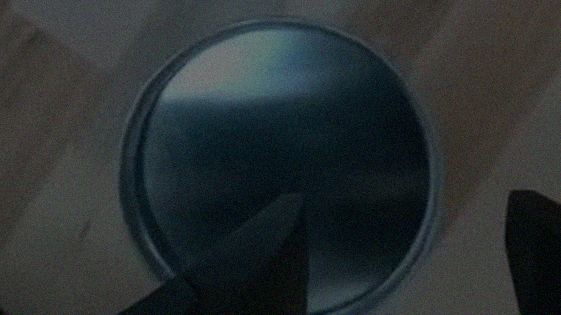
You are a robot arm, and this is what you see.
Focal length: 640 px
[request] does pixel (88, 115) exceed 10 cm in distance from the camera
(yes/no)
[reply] Yes
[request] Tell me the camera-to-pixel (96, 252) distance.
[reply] 24.9 cm
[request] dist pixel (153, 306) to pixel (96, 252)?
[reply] 18.9 cm
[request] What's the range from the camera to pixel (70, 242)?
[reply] 25.0 cm
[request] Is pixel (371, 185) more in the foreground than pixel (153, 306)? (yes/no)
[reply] No
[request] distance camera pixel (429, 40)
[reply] 22.2 cm
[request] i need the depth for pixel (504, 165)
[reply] 22.6 cm
